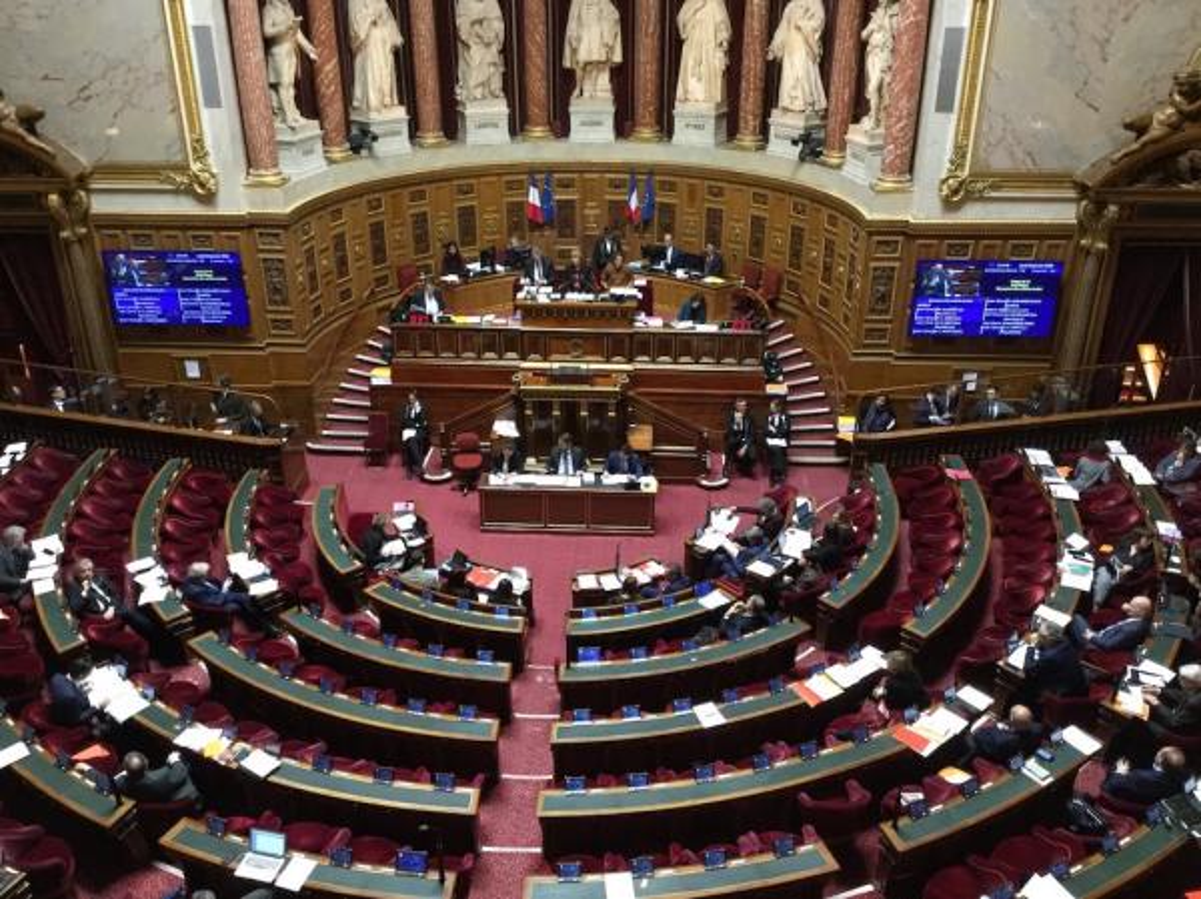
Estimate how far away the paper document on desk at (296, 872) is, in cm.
804.7
